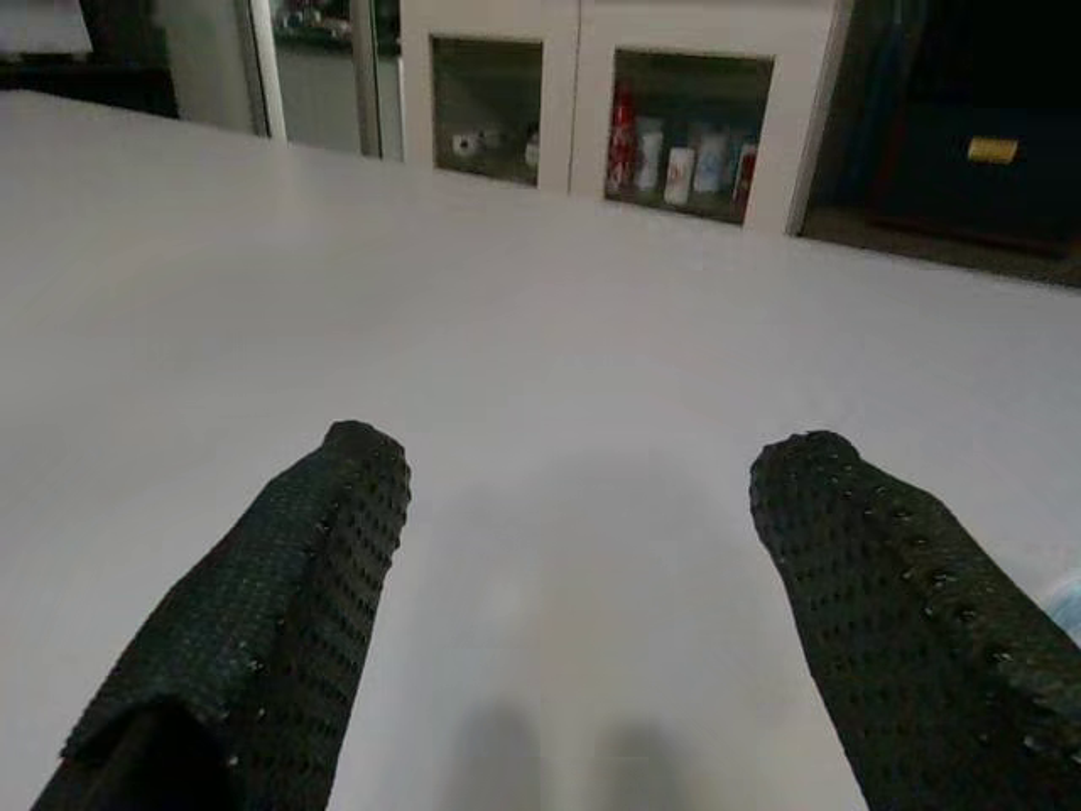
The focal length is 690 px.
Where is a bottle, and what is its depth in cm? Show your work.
Pixel: (620, 147)
Opposite edges: (619, 192), (626, 84)
Size in pixels = √((626 − 619)² + (192 − 84)²) = 108 px
True size ≈ 16.1 cm
Depth = focal length × true size / size in pixels = 690 × 16.1 / 108 = 102.9 cm
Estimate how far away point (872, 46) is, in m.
0.905
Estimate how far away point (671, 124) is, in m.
1.072
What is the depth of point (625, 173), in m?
1.124
